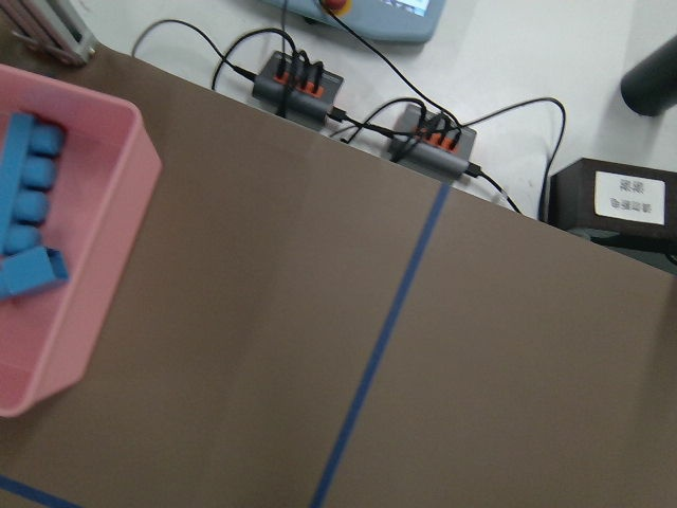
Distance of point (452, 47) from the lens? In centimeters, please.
63 centimeters or so.
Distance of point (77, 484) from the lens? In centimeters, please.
42 centimeters or so.
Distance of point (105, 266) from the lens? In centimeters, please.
40 centimeters or so.
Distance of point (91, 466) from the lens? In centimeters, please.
42 centimeters or so.
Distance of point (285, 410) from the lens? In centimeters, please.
44 centimeters or so.
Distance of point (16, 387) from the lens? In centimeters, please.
39 centimeters or so.
